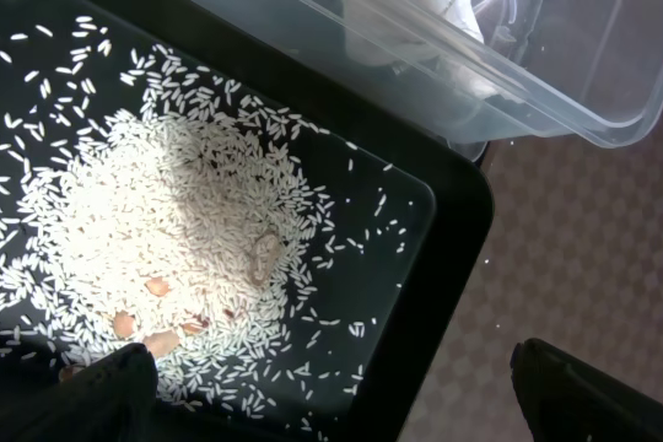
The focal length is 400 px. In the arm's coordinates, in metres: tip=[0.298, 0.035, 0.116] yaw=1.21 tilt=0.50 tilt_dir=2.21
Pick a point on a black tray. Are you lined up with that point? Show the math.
Black tray: at (255, 65)
Going straight down, the gripper lands at: (263, 276)
Offset right in the image ~ -0.006 m
Offset up in the image ~ 0.105 m
Image right, in the arm's axes = (cos(yaw), sin(yaw)) = (cos(1.21), sin(1.21)) = (0.353, 0.936)
Image up, in the arm's axes = (-sin(yaw), cos(yaw)) = (-0.936, 0.353)
Move = offset right * image right + offset up * image up = -0.006 * (0.353, 0.936) + 0.105 * (-0.936, 0.353) = (-0.100, 0.031) m
New position = tip + move = (0.298, 0.035) + (-0.100, 0.031) = (0.198, 0.066) m
Distance to move = sqrt((-0.100)**2 + 0.031**2) = 0.105 m
Lined up (within 0.02 m)? 0.105 >= 0.02, so no
